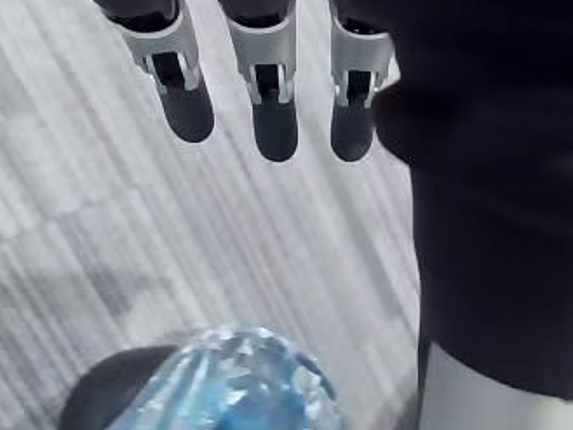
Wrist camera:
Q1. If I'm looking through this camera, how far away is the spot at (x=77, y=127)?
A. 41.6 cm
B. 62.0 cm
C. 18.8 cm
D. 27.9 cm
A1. B

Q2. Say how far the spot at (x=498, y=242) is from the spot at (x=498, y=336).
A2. 1.4 cm

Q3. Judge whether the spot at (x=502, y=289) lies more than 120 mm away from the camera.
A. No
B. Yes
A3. A

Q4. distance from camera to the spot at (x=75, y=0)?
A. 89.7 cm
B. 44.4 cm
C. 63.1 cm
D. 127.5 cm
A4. C

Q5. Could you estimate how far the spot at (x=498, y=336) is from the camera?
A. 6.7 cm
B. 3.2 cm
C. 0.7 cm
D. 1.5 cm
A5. A

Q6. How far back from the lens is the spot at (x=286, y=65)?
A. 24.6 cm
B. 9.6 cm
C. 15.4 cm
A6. C

